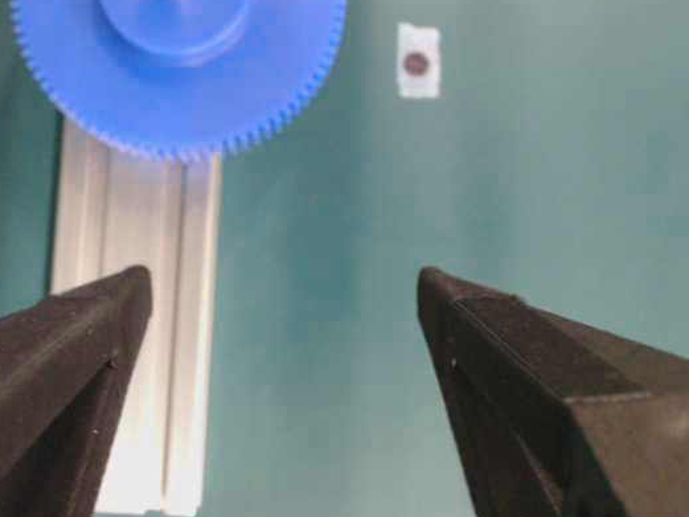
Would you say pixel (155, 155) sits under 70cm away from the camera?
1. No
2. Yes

2.

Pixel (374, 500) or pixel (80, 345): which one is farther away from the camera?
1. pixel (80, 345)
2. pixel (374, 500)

2.

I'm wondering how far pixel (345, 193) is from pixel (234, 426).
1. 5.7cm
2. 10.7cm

2.

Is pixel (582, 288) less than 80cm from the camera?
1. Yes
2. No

1.

